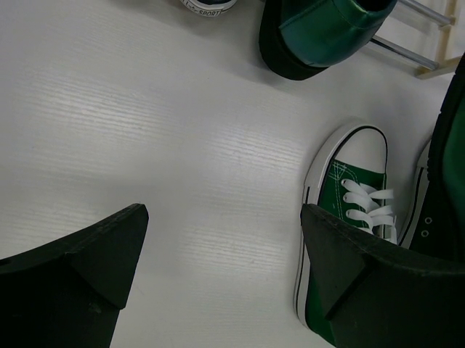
Suppose a haze effect is added that grows stronger toward the top of the picture; which of the green sneaker at x=346, y=177 or the silver rod at x=420, y=61 looks hazier?
The silver rod
If the silver rod at x=420, y=61 rolls and bumps the green sneaker at x=346, y=177, does the green sneaker at x=346, y=177 get pushed left or right as the camera sees it?
Left
Cropping away the half of the image without the silver rod at x=420, y=61, which half would be kept, right or left?
Right
